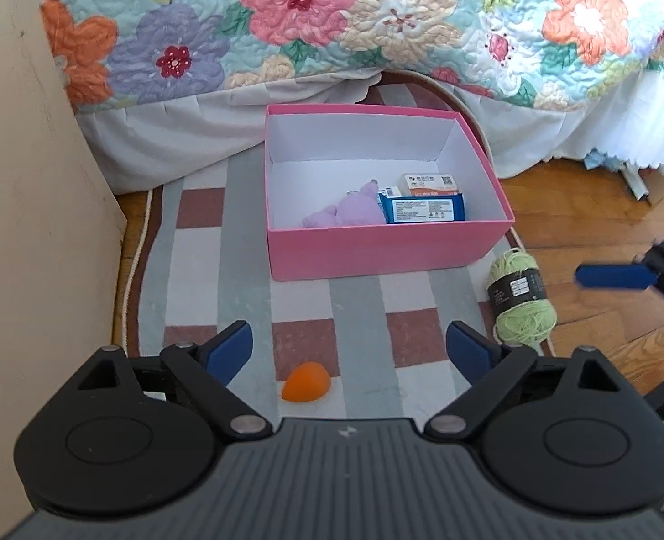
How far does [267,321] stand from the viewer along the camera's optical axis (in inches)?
15.22

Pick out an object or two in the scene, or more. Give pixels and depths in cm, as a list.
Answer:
- small orange ball [306, 389]: 32.8 cm
- green yarn skein [521, 302]: 36.0 cm
- lilac plush toy [347, 211]: 41.3 cm
- pink cardboard box [379, 250]: 37.2 cm

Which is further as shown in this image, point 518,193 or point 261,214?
point 518,193

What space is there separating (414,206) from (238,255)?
0.770ft

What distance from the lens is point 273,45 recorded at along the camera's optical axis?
39.7cm

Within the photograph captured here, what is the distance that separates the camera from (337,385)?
362 millimetres

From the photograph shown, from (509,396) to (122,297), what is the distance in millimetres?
434

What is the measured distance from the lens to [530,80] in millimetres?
391

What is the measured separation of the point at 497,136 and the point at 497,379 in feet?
1.77

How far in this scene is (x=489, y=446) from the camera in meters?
0.05

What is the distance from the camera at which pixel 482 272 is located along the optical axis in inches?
17.86

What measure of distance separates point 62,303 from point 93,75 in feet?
0.85

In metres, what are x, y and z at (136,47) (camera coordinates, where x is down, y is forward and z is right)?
(-0.251, 0.284, -0.232)

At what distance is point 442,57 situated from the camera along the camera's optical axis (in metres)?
0.38

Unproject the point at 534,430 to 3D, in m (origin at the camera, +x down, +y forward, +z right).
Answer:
(0.031, 0.051, 0.038)

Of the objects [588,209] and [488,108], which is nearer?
[488,108]

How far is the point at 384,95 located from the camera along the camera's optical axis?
0.53 meters

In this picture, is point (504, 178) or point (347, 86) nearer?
point (347, 86)
